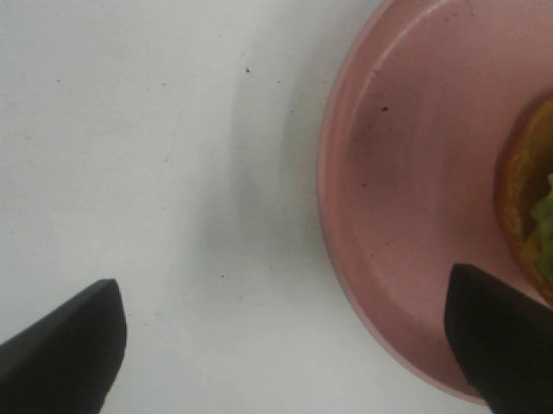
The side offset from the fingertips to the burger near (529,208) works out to 5 inches to the right.
